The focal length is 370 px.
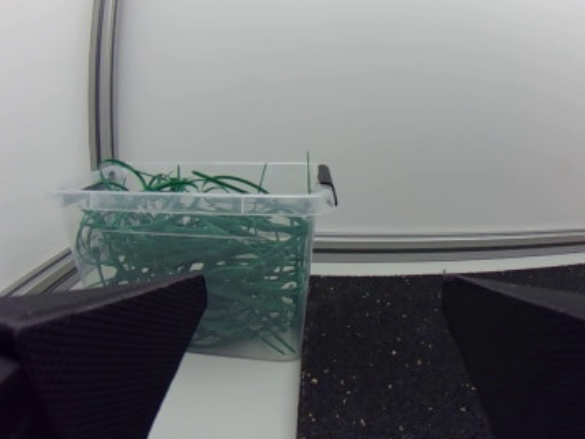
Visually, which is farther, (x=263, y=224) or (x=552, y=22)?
(x=552, y=22)

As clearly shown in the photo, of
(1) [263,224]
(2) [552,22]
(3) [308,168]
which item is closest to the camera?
(1) [263,224]

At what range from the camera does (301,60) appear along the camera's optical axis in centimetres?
56.5

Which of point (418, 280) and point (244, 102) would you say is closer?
point (418, 280)

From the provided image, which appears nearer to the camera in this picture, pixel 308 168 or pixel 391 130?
pixel 308 168

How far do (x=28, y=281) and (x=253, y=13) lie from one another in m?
0.535

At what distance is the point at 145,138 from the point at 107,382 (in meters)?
0.623

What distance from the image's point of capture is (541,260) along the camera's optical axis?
1.843 ft

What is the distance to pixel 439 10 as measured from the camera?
1.705 ft

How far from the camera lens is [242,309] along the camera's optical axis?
1.115 feet

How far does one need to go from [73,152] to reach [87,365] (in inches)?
23.21

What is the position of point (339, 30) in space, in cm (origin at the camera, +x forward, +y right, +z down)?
(54.6, 7.3, -30.6)

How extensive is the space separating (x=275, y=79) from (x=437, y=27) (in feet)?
0.955

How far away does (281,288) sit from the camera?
1.080ft

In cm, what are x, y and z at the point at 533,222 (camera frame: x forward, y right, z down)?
(61.4, 46.3, 1.6)

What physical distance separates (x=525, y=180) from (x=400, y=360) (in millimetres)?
465

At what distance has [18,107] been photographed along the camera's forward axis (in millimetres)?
391

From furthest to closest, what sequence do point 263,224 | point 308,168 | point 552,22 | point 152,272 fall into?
point 552,22 > point 308,168 > point 152,272 > point 263,224

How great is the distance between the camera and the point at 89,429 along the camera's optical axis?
0.061 meters

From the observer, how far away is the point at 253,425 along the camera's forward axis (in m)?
0.273

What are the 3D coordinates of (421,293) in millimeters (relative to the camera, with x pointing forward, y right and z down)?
(465, 168, 100)

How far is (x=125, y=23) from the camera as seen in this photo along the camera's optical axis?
1.846 feet

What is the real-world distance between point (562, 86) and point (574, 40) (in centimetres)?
10.3
